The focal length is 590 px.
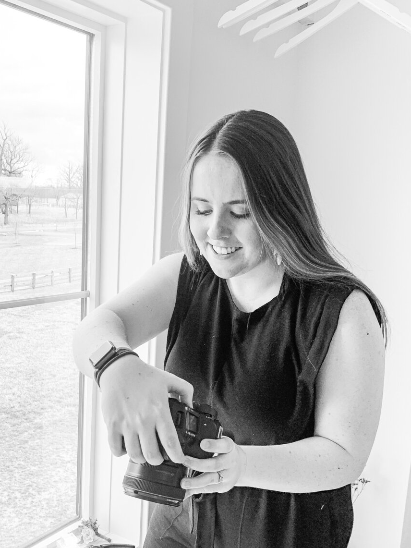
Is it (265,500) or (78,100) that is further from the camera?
(78,100)

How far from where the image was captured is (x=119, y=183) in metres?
1.58

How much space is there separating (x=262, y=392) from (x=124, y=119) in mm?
843

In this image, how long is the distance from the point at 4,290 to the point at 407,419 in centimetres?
129

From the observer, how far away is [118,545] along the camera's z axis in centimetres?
164

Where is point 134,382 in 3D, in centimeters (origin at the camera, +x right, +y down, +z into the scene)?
(-10, 16, 85)

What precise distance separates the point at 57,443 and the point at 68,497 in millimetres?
194

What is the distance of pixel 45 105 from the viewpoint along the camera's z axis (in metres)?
1.47

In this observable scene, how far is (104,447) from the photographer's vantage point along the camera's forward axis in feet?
5.58

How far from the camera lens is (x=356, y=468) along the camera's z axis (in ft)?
3.27

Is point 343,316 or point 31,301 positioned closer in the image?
point 343,316

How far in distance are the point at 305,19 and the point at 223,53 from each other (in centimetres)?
28

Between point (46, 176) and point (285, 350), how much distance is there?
0.79 metres

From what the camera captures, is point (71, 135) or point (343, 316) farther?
point (71, 135)

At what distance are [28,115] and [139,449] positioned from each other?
94cm

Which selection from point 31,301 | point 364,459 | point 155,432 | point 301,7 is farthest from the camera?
point 301,7

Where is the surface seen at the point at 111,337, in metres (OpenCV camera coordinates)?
(-0.16, 0.11, 0.99)

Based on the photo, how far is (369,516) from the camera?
193 cm

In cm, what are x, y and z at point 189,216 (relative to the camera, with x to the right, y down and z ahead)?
(-3, -11, 113)

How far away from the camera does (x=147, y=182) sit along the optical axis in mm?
1525

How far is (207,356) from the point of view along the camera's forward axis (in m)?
1.15

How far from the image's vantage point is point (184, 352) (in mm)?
1171

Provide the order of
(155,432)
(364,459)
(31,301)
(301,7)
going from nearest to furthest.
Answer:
(155,432) < (364,459) < (31,301) < (301,7)
